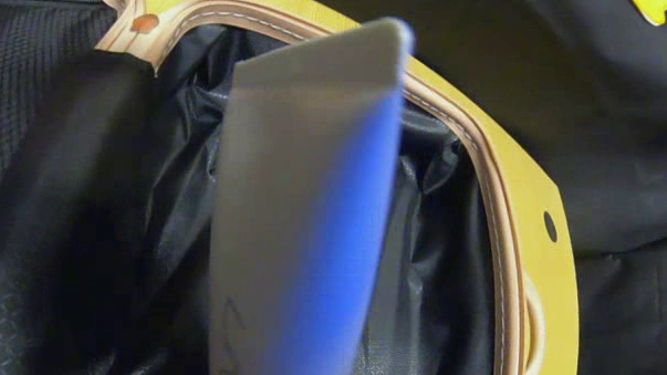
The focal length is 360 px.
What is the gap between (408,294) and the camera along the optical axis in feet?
0.683

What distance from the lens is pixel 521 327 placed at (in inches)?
6.28

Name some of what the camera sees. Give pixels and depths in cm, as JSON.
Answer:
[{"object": "white tube", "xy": [294, 260], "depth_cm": 5.4}, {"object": "open suitcase", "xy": [510, 217], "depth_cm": 19.8}]

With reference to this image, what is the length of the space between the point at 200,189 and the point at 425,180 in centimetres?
15.9

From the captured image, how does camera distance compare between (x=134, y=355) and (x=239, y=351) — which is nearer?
(x=239, y=351)

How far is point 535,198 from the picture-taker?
493 mm

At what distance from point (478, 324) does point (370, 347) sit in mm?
65

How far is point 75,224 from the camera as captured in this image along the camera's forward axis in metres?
0.086

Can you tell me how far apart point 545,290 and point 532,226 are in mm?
101

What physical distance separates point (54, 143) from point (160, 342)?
0.333 ft

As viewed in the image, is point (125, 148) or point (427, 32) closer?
point (125, 148)

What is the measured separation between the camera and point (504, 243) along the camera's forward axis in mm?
189

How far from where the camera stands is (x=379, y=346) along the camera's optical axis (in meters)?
0.180

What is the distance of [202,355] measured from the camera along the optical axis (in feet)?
0.423

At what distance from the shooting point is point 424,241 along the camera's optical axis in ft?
0.764

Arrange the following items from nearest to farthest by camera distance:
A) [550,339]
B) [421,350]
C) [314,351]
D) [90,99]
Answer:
1. [314,351]
2. [90,99]
3. [421,350]
4. [550,339]

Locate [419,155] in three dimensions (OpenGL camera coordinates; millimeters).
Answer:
(63, 28, -253)

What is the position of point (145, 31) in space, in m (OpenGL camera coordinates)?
(-0.076, 0.084, -0.128)
